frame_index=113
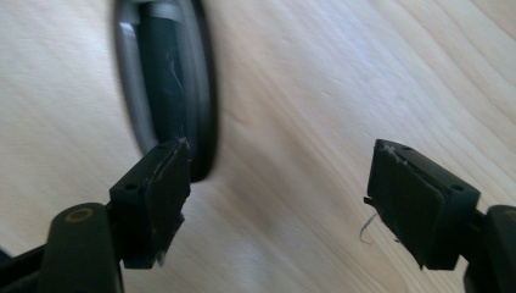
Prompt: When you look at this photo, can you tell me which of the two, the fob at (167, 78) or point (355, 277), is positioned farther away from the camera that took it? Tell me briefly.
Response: Point (355, 277) is the more distant one.

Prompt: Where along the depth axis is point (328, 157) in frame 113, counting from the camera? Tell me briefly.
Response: 13.4 cm or so.

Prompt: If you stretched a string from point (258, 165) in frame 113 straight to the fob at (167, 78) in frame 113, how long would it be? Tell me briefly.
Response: It comes to 5.8 cm.

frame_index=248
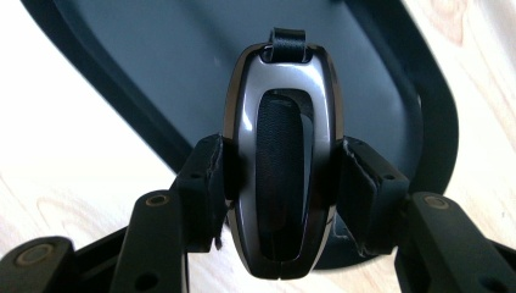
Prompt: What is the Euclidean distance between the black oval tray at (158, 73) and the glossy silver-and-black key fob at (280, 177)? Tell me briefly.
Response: About 11.9 cm.

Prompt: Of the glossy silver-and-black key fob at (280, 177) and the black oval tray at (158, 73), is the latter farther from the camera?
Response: Yes.

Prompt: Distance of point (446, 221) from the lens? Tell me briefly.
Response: The camera is 5.9 cm from point (446, 221).

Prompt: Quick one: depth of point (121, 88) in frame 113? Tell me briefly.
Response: 12.1 cm from the camera.

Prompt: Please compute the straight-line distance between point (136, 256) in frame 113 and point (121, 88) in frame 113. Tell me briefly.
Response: About 8.3 cm, straight-line.

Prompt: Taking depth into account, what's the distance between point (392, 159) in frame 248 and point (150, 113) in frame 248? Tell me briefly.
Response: That's roughly 17.2 cm.

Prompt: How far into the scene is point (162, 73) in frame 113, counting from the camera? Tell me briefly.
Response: About 11.2 cm from the camera.

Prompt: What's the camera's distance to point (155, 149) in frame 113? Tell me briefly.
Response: About 8.5 cm.

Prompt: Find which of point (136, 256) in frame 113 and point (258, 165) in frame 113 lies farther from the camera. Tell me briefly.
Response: Point (258, 165) in frame 113 is further.

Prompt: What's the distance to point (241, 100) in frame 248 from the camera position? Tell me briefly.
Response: Looks like 8.1 cm.

